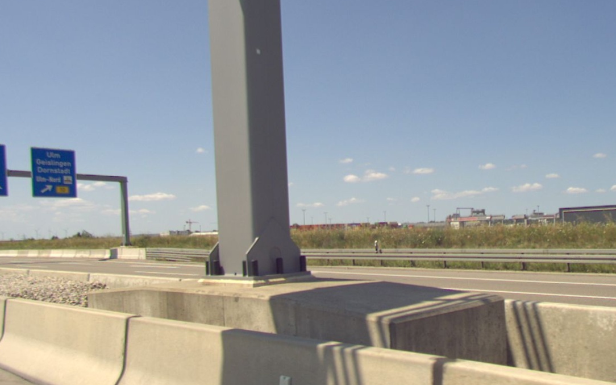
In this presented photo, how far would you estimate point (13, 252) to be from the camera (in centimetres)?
8283

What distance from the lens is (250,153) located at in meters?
5.74

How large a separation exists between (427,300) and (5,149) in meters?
56.3

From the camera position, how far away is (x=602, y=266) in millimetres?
20535

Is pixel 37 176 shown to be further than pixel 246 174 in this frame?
Yes

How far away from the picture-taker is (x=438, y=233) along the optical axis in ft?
96.1

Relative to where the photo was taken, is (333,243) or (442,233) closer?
(442,233)

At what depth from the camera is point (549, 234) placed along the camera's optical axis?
24657mm

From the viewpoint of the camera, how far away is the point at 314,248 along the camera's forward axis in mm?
36665

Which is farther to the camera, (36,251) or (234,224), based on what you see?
(36,251)

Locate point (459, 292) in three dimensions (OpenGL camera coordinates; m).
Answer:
(1.35, -0.86, -4.86)

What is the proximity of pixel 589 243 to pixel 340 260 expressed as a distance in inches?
504

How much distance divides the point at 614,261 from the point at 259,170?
18.3 meters

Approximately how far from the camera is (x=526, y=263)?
22124mm

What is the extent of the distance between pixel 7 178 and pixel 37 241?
34.0 m

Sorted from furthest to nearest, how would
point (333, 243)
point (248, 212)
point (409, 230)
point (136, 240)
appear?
point (136, 240), point (333, 243), point (409, 230), point (248, 212)

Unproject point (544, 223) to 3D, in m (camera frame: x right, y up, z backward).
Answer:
(11.19, -1.41, -25.60)

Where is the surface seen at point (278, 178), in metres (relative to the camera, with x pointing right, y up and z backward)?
(-0.28, 0.14, -5.88)

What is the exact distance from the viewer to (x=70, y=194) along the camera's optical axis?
5427 centimetres

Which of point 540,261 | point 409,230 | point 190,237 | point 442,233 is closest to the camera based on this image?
point 540,261

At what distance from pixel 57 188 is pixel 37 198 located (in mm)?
1829

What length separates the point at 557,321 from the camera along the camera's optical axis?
4.64m

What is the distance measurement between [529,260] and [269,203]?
1900 centimetres
